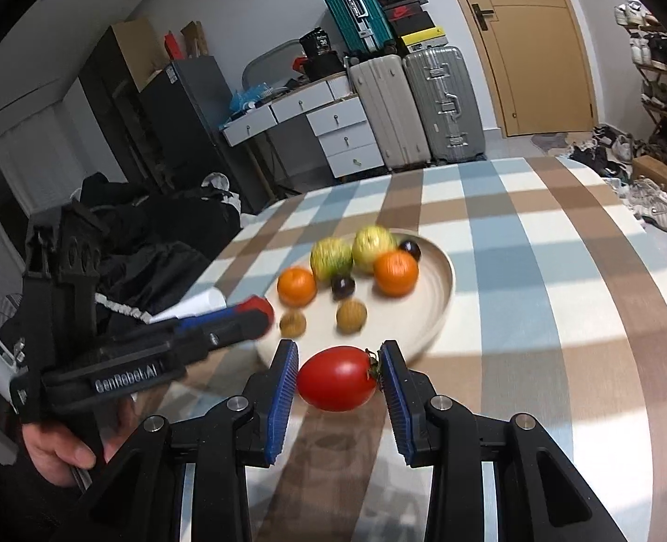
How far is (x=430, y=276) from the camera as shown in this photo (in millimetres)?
275

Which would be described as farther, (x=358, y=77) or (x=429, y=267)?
(x=358, y=77)

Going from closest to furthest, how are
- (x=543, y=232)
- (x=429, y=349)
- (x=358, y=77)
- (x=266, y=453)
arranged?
(x=266, y=453), (x=429, y=349), (x=543, y=232), (x=358, y=77)

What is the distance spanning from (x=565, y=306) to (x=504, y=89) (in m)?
2.631

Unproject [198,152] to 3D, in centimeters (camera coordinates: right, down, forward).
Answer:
(-110.2, -97.2, 201.8)

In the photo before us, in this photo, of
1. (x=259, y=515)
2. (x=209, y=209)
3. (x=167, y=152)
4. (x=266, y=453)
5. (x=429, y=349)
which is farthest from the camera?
(x=167, y=152)

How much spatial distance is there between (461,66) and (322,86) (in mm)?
982

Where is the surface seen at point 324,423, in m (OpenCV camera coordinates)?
(-0.007, 0.119, 0.202)

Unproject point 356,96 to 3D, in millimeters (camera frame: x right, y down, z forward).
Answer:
(158, -1233, 1751)

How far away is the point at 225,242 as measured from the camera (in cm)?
86.2

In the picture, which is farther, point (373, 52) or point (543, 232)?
point (373, 52)

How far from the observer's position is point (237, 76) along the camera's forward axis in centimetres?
209.7

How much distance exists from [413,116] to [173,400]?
209.2 cm

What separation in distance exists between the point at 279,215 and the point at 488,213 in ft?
1.425

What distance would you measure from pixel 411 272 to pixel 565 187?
0.985 feet

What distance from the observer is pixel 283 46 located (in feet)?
5.981

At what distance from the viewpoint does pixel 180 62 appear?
5.224ft

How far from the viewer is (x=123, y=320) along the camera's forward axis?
2.028 ft

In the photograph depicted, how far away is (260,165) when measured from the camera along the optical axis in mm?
2257

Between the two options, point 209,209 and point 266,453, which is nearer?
point 266,453

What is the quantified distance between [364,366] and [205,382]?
0.253 metres

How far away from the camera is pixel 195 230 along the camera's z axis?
799 mm

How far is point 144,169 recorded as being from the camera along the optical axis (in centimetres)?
232.7
